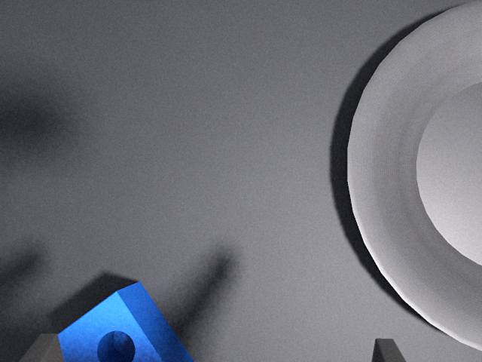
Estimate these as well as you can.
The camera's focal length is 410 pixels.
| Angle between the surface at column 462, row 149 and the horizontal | 0° |
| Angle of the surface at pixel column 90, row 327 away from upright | 90° |
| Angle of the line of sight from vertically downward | 8° |
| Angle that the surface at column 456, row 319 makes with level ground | 20° |
